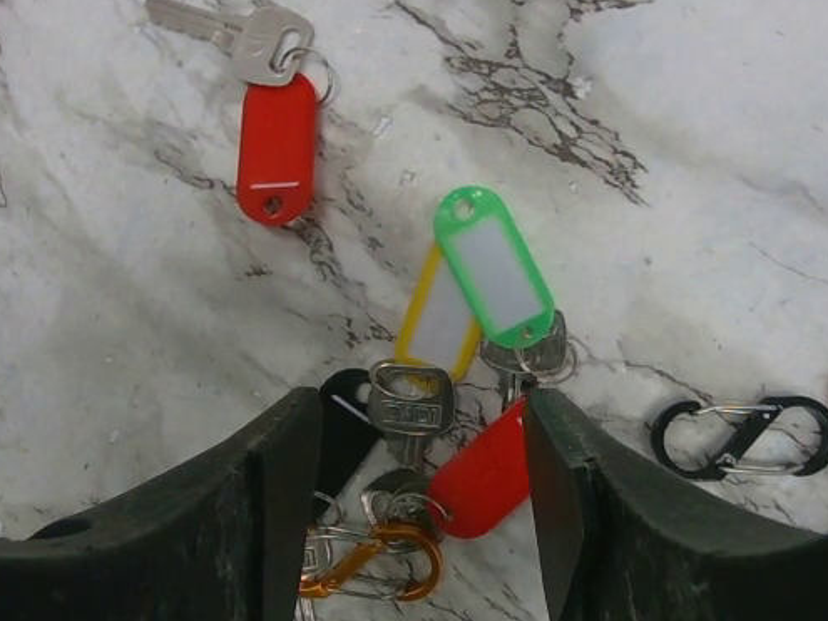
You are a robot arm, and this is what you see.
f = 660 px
### Rotate the picture 90 degrees clockwise: which edge, bottom or top, is the red-tagged key near (x=278, y=121) now closer to? Return JSON.
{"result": "top"}

### If a person has spotted the green tag near (x=475, y=231), is looking rightward in the picture the right advice for finding the red-tagged key near (x=278, y=121)? Return JSON.
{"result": "no"}

### If the green tag near (x=475, y=231) tows the silver key near (x=265, y=42) behind it, which way is the pair heading in the image, left or right? Return JSON.
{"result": "right"}

